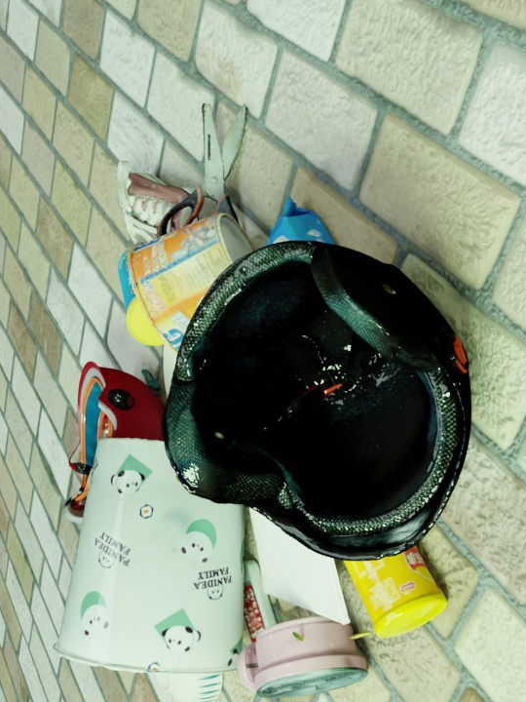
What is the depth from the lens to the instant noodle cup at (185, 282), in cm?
101.3
